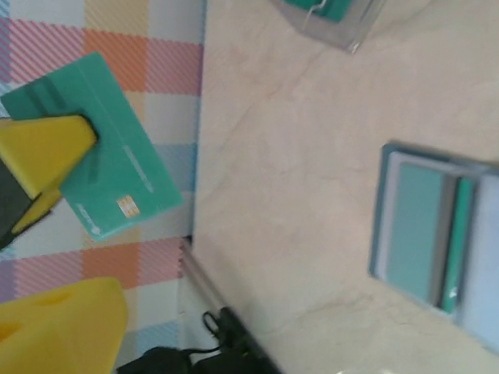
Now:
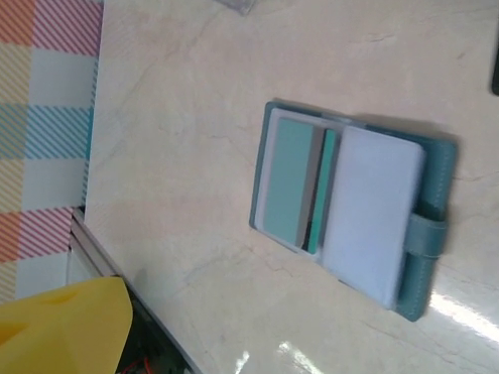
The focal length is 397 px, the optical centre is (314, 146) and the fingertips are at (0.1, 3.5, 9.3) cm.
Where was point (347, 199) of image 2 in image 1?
[491, 257]
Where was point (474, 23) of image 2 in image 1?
out of view
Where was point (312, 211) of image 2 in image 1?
[446, 265]
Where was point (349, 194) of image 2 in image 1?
[494, 251]
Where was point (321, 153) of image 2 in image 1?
[454, 204]
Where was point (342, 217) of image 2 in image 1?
[485, 276]
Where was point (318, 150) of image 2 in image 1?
[450, 200]
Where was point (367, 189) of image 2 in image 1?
out of view
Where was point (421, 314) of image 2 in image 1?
out of view
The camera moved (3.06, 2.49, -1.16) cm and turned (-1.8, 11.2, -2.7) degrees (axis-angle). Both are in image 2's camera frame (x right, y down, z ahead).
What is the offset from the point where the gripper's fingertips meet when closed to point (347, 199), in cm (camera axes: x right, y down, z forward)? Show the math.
Same point in image 1: (491, 257)
Lens distortion: small
Corrected for the turn = (491, 257) rotated by (1.8, -11.2, 2.7) degrees = (399, 243)
Parallax in x = 399 - 347 = 52 px
Pixels from centre = 399 - 314 = 85 px
Depth = (focal length × move right - pixels from centre × move ahead) / parallax = (397 × 3.06 - 85 × (-1.16)) / 52 = (1214.82 - (-98.6)) / 52 = 1313.42 / 52 = 25.3 cm
Right of the camera = (x - centre x) × depth / focal length = (347 - 314) × 25.3 / 397 = 2.1 cm
Down from the camera = (y - centre y) × depth / focal length = (199 - 146) × 25.3 / 397 = 3.4 cm
Offset = (right, down, depth) - fingertips = (2.1, 3.4, 25.3) - (0.1, 3.5, 9.3) = (2.0, -0.1, 16.0) cm
Between the fingers? no
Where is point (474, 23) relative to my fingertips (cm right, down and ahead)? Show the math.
Same point in image 1: out of view, so can't triangulate
Depth by eye ≈ 20.4 cm
Right of the camera = (x - centre x) × depth / focal length = (474 - 314) × 20.4 / 397 = 8.2 cm
Down from the camera = (y - centre y) × depth / focal length = (23 - 146) × 20.4 / 397 = -6.3 cm
Offset = (right, down, depth) - fingertips = (8.2, -6.3, 20.4) - (0.1, 3.5, 9.3) = (8.1, -9.8, 11.1) cm
Between the fingers? no
